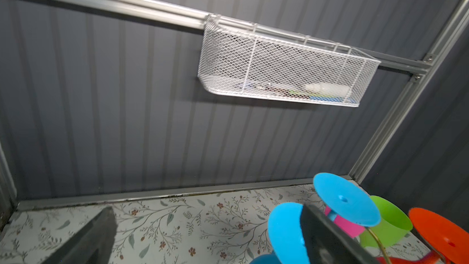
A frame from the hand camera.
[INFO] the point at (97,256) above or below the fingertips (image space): below
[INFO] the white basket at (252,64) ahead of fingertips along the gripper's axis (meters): 0.27
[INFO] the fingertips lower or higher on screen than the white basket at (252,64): lower
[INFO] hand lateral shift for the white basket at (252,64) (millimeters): 83 to the right
